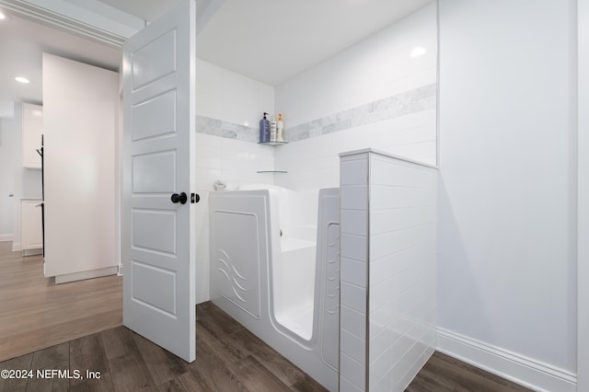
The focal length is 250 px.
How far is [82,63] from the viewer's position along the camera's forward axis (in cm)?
270

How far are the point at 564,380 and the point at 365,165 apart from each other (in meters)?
1.27

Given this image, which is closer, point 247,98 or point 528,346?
point 528,346

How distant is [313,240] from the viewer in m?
1.94

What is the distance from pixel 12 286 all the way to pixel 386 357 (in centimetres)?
334

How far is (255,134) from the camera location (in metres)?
2.41

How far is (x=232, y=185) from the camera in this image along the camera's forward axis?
2.21 m

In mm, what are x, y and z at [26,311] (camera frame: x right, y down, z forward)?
(-1997, 860, 1853)

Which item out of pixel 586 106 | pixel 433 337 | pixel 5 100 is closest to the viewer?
pixel 586 106

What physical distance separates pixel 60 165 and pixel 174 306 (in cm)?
226

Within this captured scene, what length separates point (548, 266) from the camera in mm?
1119

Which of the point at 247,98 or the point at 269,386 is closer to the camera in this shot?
the point at 269,386

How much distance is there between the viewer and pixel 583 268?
102 centimetres

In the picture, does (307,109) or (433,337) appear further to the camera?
(307,109)

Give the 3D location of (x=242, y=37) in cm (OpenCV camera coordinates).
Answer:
(-37, -114, 179)

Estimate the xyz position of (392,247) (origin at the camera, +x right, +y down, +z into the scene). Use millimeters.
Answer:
(413, 219, 1049)

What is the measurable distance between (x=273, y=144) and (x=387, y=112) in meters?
1.20

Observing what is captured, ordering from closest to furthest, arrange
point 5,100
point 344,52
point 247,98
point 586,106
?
point 586,106 < point 344,52 < point 247,98 < point 5,100

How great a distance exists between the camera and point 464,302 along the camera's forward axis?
4.42 ft

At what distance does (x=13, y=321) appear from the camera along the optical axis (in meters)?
1.69

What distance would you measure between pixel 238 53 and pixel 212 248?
5.25 ft

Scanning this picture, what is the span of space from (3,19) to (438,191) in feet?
11.7

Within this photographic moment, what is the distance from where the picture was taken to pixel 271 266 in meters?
1.45
